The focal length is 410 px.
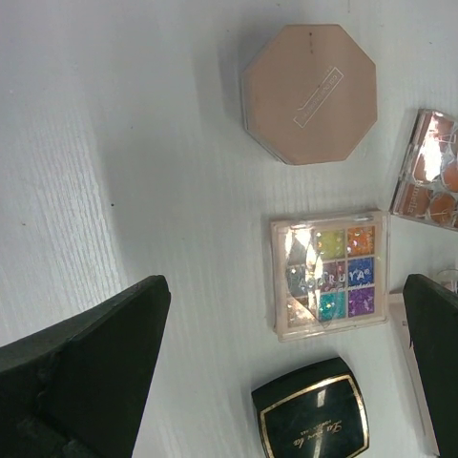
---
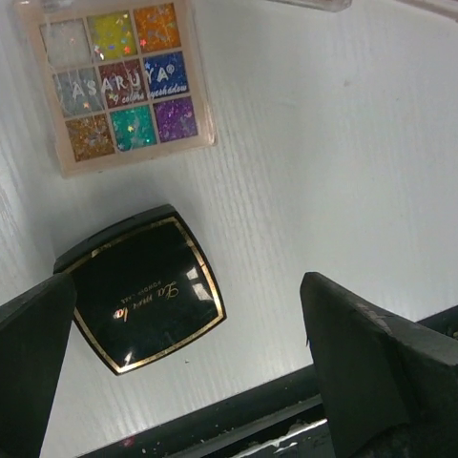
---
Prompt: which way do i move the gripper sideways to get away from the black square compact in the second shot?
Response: right

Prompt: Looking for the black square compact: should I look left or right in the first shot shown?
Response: right

